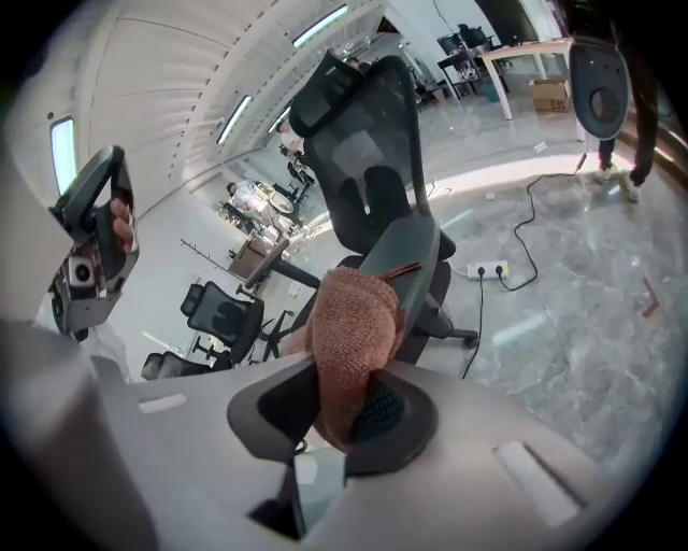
### What is the direct line distance between the office chair at pixel 361,179 and the surface at 221,167? Give it in feet. A rough figure will do.
19 ft

### Find the depth of the surface at 361,211. Give it in feet. A rough figure will do.
2 ft

